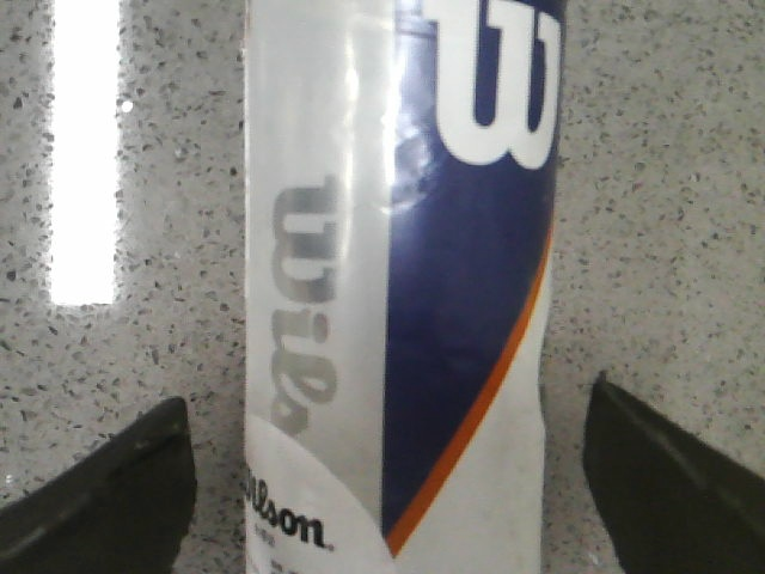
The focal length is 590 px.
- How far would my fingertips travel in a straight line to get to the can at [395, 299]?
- About 2.9 centimetres.
